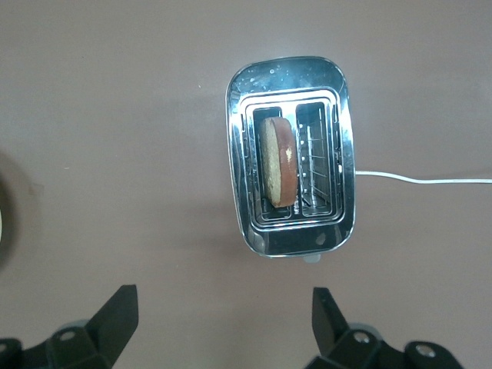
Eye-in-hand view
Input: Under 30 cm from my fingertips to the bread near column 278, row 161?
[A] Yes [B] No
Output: [A]
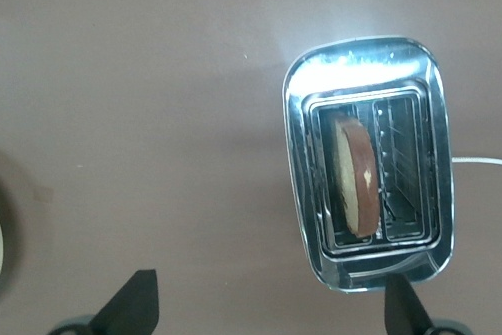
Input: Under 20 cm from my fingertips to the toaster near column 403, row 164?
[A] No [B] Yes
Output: [A]
